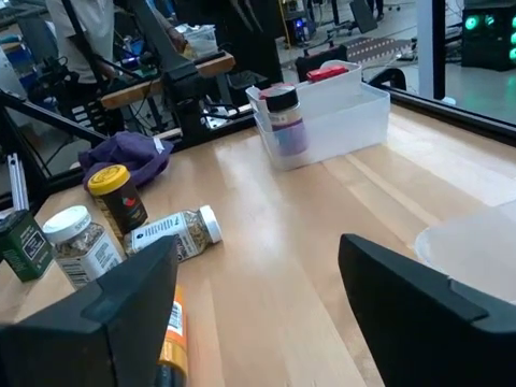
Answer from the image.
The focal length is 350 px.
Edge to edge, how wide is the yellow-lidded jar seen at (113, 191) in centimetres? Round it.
5 cm

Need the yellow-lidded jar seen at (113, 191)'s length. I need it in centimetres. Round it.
8 cm

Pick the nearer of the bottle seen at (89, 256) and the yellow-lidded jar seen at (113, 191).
the bottle

